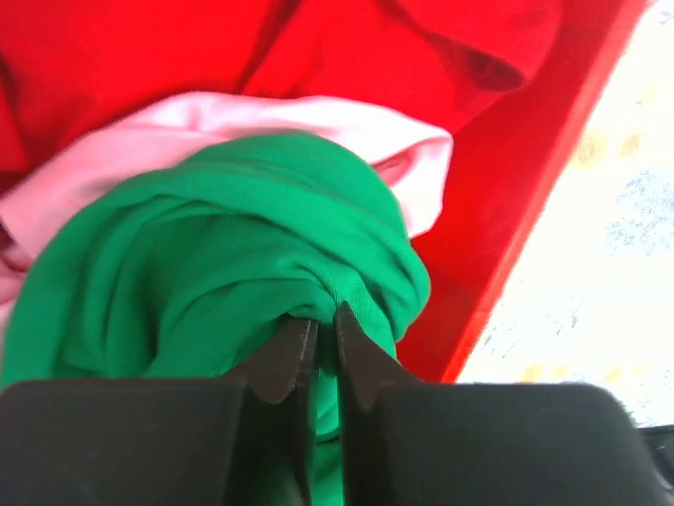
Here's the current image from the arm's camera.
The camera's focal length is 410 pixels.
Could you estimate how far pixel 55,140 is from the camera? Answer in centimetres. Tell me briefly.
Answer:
The image puts pixel 55,140 at a depth of 16.4 centimeters.
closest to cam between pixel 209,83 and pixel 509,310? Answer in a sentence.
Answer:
Of pixel 509,310 and pixel 209,83, the one nearer the lens is pixel 209,83.
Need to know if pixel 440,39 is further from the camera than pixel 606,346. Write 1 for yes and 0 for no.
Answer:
0
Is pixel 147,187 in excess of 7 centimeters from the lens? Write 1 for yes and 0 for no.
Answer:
1
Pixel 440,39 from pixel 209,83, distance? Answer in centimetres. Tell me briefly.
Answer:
Between pixel 440,39 and pixel 209,83, the distance is 10.0 centimeters.
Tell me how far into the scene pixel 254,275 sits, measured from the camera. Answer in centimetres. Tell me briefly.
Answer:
In camera coordinates, pixel 254,275 has a depth of 13.2 centimeters.
